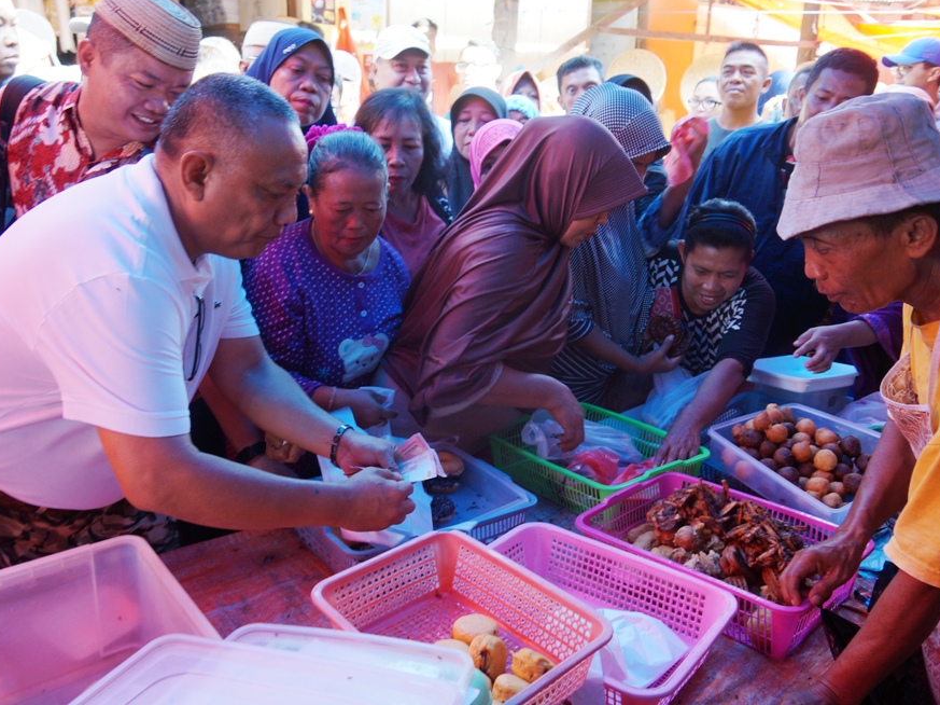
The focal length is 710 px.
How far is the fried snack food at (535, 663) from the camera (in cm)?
133.1
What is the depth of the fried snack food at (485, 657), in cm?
136.5
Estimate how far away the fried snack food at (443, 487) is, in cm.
223.8
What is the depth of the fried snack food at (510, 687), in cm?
125.9
